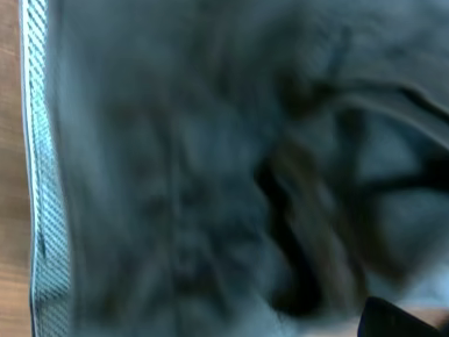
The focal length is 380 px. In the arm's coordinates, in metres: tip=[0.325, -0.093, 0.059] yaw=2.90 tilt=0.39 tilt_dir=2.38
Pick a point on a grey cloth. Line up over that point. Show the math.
Grey cloth: at (301, 119)
Spot straight below the gripper: (119, 171)
Gap right in the image ≈ 0.079 m
Gap up in the image ≈ 0.010 m
Image right, in the arm's axes = (cos(yaw), sin(yaw)) = (cos(2.90), sin(2.90)) = (-0.971, 0.239)
Image up, in the arm's axes = (-sin(yaw), cos(yaw)) = (-0.239, -0.971)
Move = gap right * image right + gap up * image up = 0.079 * (-0.971, 0.239) + 0.010 * (-0.239, -0.971) = (-0.079, 0.009) m
Goal = tip + move = (0.325, -0.093) + (-0.079, 0.009) = (0.246, -0.084) m
Length of the move = sqrt((-0.079)^2 + 0.009^2) = 0.080 m
Lined up before moving (within 0.02 m)? 0.080 >= 0.02, so no
